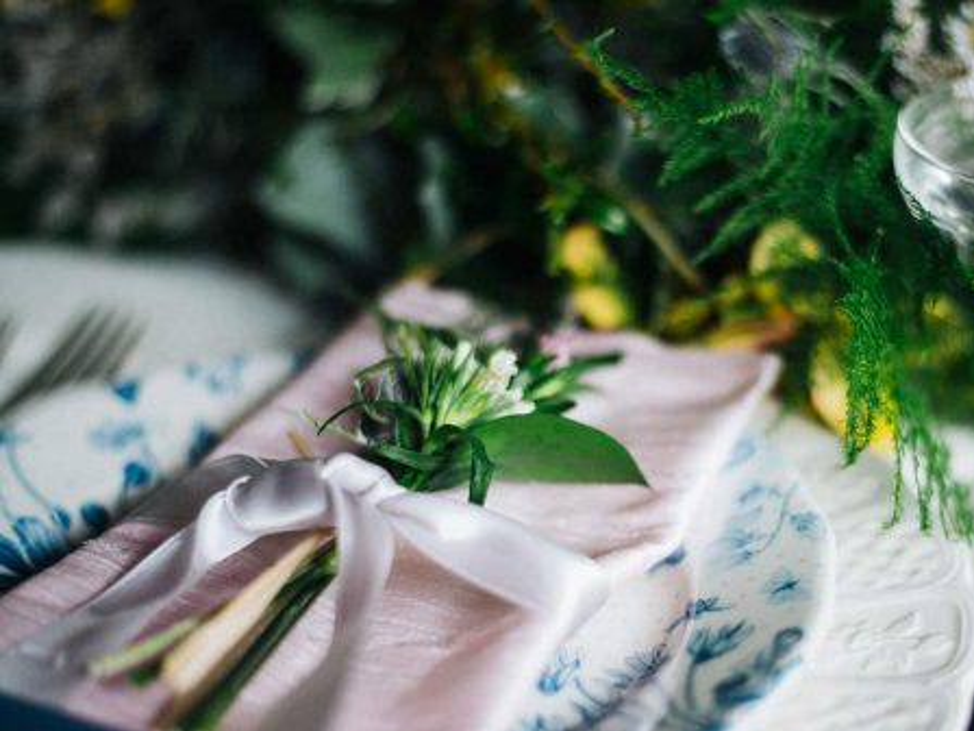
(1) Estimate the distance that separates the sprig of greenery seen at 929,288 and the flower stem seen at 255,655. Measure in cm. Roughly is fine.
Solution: 20 cm.
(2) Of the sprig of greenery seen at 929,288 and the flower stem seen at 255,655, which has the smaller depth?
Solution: The flower stem.
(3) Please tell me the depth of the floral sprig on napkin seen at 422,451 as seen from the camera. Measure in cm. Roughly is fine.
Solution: 44 cm.
